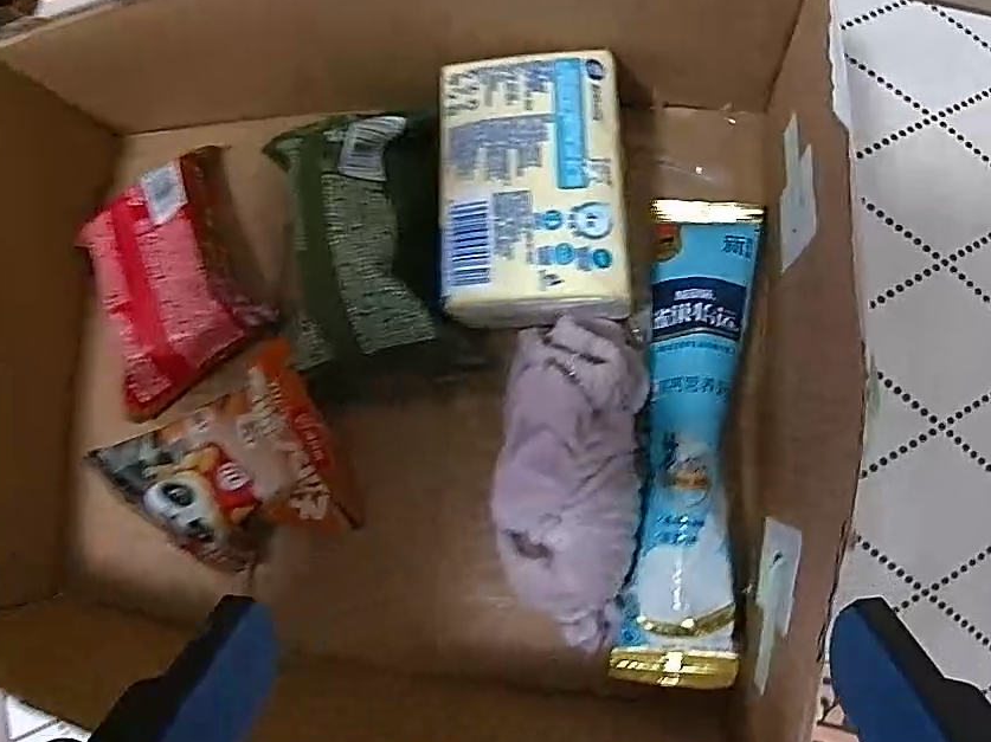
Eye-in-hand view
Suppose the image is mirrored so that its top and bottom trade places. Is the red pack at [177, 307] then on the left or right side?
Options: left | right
left
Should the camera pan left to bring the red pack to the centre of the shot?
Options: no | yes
yes
